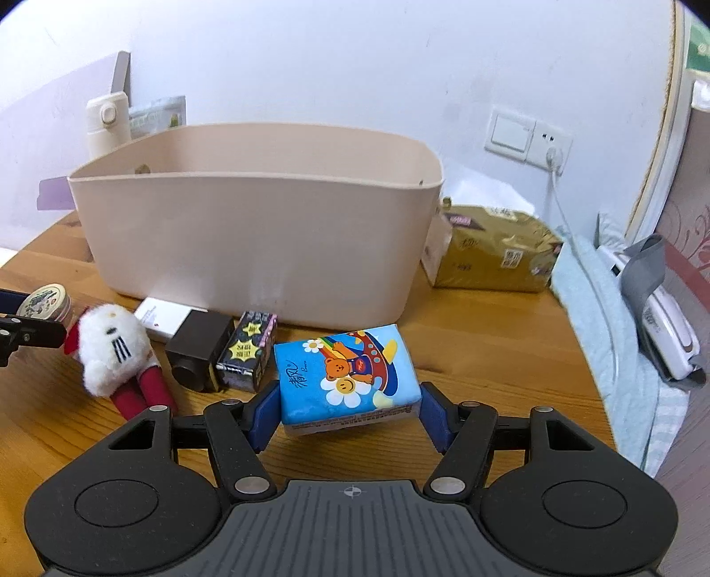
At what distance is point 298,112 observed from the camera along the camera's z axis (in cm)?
54.2

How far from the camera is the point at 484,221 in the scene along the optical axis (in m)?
0.279

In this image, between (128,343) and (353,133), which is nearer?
(128,343)

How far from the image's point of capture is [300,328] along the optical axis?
0.242 meters

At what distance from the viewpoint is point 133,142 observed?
25.5cm

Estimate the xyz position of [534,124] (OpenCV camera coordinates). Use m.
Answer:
(0.338, -0.349, 0.474)

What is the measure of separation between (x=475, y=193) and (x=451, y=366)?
0.642ft

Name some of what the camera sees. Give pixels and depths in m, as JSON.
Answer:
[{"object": "dark block", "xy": [200, 351], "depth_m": 0.177}, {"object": "plush toy", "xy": [113, 351], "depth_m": 0.153}, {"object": "starred packet", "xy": [246, 355], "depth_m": 0.189}, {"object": "gold packet", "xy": [493, 249], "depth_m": 0.276}, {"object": "tissue pack", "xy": [349, 377], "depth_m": 0.130}, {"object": "white box", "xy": [160, 318], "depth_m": 0.217}]

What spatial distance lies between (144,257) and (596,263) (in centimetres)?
50.5

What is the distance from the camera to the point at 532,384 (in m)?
0.223

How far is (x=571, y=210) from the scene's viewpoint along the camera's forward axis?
56.2cm

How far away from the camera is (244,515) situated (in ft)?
0.155

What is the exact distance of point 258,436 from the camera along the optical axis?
0.095 meters

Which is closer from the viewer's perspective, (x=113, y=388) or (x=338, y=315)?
(x=113, y=388)

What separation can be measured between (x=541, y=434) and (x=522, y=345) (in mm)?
208

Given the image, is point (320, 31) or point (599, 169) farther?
point (599, 169)

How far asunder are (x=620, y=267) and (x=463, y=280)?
304 mm

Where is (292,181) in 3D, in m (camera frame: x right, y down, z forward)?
(-0.031, -0.067, 0.158)
